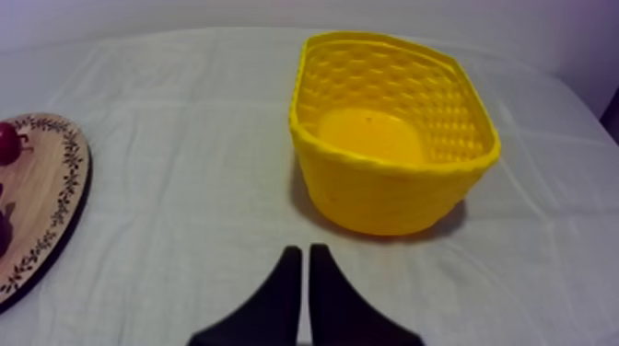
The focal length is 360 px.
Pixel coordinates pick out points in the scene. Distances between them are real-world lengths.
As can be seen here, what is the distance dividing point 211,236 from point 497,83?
1.791 ft

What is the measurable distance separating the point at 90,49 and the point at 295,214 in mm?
510

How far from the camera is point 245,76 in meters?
0.487

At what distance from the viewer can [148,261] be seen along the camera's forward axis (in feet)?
0.906

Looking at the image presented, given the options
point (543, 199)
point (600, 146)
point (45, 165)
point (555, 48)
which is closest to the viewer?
point (45, 165)

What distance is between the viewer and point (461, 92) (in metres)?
0.365

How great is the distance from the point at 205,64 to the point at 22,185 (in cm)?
31.4

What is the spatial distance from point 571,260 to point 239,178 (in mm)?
375

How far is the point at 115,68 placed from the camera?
0.482 m

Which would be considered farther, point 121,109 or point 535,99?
point 535,99

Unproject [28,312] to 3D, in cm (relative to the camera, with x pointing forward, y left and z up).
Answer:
(21.6, 25.1, -11.9)

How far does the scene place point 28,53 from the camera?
514 millimetres

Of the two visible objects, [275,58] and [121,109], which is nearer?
[121,109]

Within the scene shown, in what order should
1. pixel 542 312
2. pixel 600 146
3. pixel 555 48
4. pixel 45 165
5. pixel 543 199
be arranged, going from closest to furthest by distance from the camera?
pixel 542 312
pixel 45 165
pixel 543 199
pixel 600 146
pixel 555 48

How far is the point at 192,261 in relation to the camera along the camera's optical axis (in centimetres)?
28.3

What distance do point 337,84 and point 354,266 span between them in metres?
0.222

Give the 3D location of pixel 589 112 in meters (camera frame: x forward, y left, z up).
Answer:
(0.577, -0.556, 0.127)

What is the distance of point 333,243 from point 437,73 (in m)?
0.234

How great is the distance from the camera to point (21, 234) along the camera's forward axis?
0.859 ft

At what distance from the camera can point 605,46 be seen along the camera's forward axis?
624mm

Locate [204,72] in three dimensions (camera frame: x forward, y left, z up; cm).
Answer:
(48.7, 16.7, 14.9)

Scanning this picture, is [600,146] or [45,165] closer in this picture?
[45,165]

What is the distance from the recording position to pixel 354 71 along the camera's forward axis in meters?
0.415
